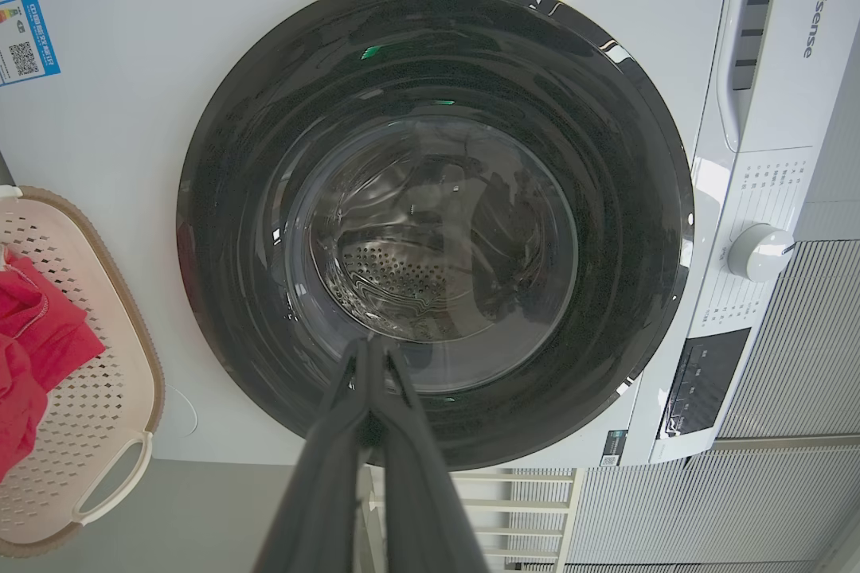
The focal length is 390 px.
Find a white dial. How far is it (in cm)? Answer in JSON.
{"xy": [760, 252], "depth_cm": 33.3}
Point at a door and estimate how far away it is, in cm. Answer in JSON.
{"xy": [428, 231], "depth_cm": 40.4}
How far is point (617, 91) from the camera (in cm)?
27.0
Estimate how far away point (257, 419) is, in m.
0.498
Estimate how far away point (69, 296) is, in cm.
38.8
